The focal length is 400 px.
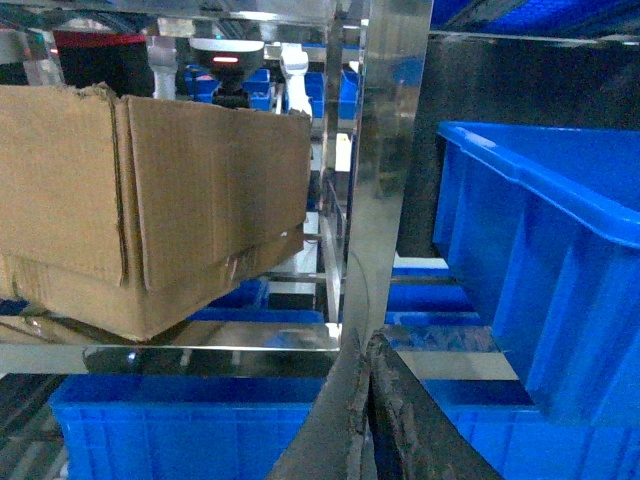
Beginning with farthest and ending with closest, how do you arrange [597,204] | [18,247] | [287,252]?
1. [287,252]
2. [18,247]
3. [597,204]

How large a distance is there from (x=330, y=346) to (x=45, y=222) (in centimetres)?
26.7

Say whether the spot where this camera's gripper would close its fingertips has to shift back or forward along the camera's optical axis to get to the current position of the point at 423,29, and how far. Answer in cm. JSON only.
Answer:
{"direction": "forward", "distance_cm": 15.1}

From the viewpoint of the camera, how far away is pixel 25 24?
0.834 m

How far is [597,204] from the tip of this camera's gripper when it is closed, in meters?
0.209

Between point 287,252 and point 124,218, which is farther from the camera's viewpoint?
point 287,252

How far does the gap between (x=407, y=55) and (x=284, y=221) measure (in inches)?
12.95

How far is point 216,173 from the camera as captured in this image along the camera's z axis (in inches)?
15.03

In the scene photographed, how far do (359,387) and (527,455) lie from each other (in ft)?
2.297

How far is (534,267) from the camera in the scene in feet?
1.036

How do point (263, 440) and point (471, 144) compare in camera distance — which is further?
point (263, 440)

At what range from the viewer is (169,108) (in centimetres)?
30.4

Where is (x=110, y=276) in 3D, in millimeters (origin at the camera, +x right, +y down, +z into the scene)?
(-171, 22, 314)

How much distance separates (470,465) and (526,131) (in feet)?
1.891

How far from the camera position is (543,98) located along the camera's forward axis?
55.1cm

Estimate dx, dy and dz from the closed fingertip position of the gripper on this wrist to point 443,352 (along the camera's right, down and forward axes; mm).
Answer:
(100, 75, 277)

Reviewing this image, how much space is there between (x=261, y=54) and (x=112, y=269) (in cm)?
132.4

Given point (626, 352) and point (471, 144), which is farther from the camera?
point (471, 144)

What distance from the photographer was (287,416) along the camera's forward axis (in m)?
0.586

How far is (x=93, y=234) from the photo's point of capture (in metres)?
0.310

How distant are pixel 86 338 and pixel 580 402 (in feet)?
1.332

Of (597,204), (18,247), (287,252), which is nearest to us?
(597,204)

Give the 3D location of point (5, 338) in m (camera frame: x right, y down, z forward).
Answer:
(-0.295, 0.082, 0.364)

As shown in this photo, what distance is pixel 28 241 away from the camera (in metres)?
0.353

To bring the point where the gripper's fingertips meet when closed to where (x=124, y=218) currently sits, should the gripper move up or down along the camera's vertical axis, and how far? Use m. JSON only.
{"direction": "up", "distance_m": 0.045}

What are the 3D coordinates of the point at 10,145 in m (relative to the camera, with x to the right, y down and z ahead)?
(-0.261, -0.085, 0.327)

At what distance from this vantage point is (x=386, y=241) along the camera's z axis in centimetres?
31.9
